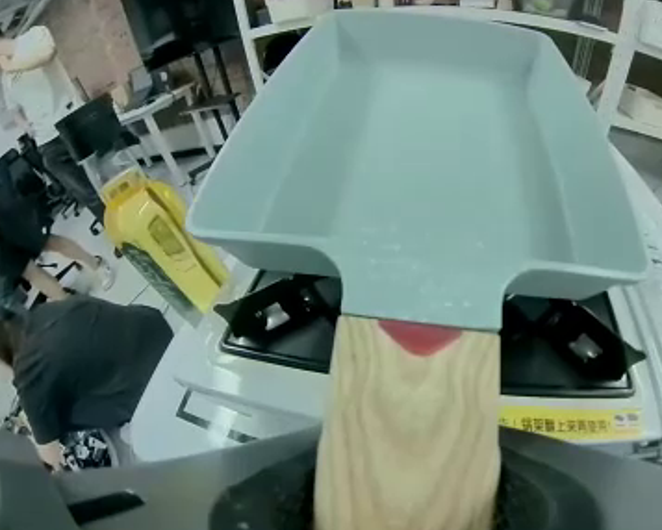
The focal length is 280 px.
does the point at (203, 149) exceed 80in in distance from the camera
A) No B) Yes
B
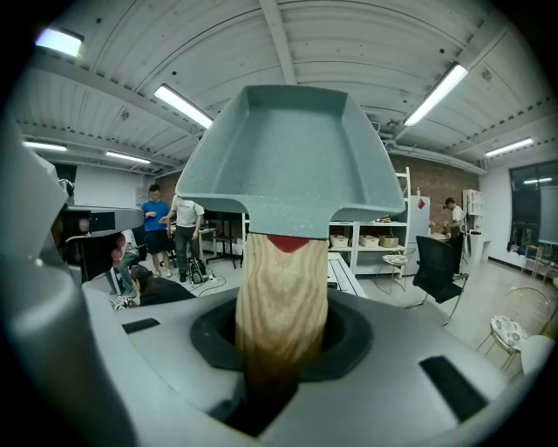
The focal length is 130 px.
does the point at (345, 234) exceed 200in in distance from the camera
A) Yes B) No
B
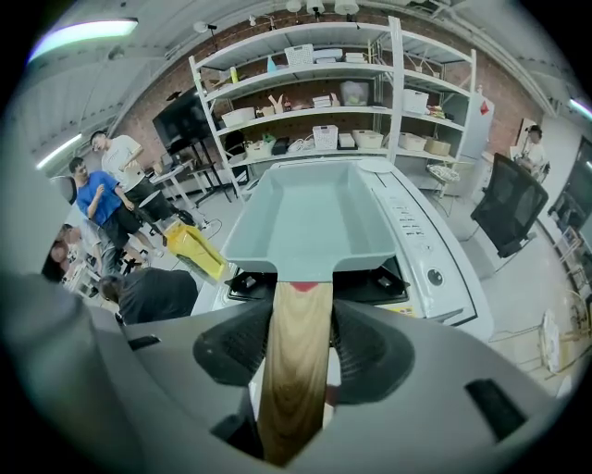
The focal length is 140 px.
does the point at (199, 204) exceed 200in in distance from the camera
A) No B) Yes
A
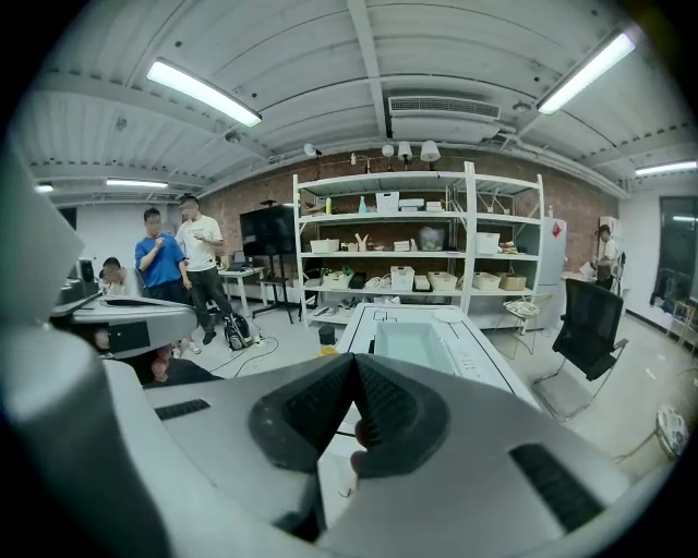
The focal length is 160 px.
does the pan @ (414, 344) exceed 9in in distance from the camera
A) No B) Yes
B
